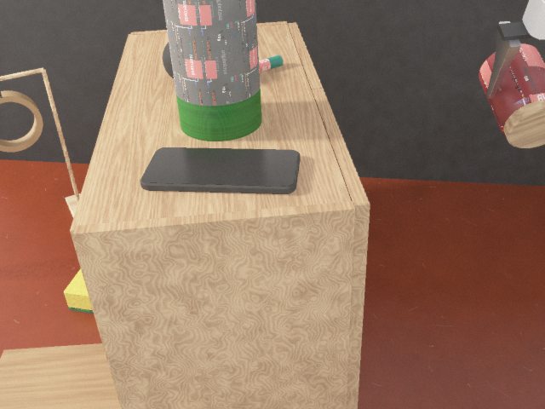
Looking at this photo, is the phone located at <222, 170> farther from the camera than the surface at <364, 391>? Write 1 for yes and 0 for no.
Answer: 0
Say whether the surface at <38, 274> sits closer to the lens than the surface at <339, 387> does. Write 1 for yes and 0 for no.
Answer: 0
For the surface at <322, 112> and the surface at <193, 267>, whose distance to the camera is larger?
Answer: the surface at <322, 112>
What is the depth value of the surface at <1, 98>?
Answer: ~92.7 centimeters
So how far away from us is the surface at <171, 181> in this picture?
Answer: ~54.5 centimeters
